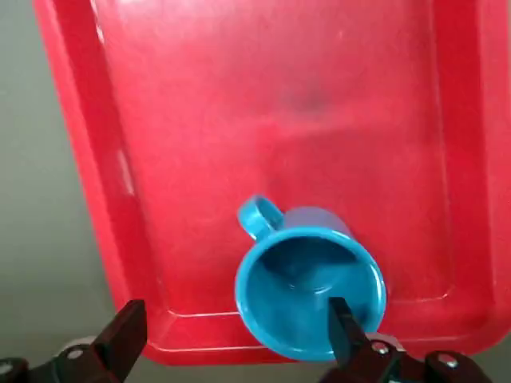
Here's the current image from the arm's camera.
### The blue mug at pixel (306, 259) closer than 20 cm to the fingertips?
Yes

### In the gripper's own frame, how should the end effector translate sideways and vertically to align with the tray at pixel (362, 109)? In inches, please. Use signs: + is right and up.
[3.0, 4.0]

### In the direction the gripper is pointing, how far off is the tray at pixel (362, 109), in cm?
5.7

